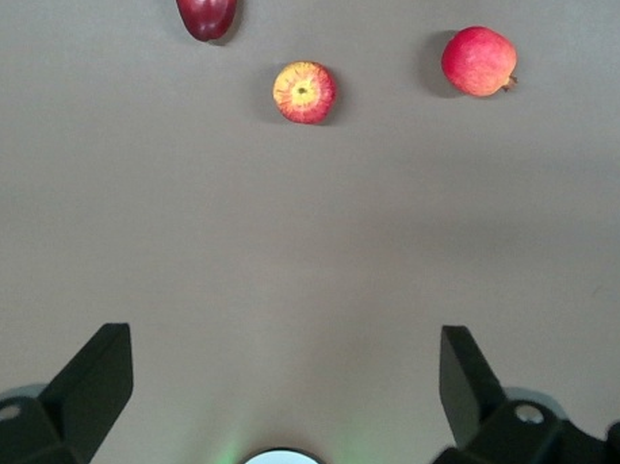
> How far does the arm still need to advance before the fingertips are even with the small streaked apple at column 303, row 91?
Approximately 41.5 cm
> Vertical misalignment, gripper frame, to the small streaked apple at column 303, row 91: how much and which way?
Up 9.5 cm
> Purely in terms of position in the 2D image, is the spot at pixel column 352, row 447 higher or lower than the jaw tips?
Lower
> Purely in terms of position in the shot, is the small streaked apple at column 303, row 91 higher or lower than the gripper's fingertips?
Higher
